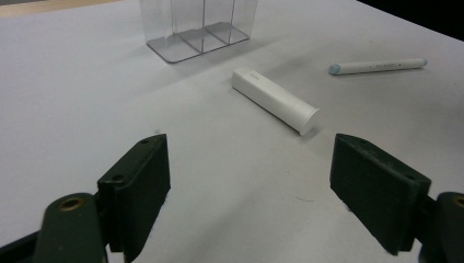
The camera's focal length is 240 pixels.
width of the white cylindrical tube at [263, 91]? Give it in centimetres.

2.4 centimetres

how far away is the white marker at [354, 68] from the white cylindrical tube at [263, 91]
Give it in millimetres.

142 millimetres

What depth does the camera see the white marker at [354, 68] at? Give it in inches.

11.2 inches

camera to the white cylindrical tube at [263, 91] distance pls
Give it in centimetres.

21.6 centimetres

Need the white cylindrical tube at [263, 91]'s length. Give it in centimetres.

9.0 centimetres

